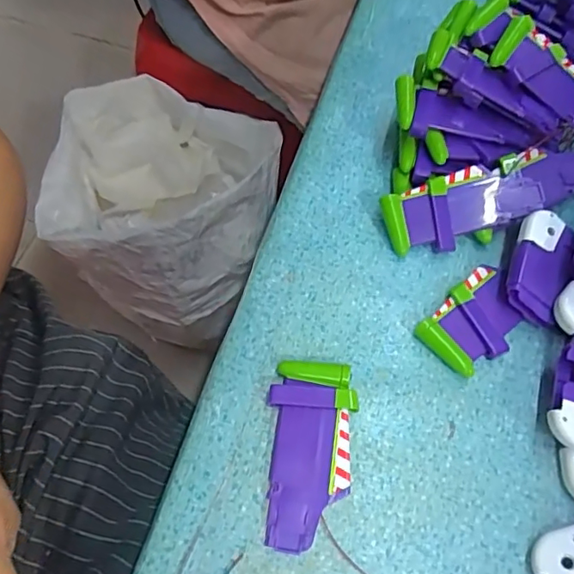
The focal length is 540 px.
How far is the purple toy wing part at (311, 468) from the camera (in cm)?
26.5
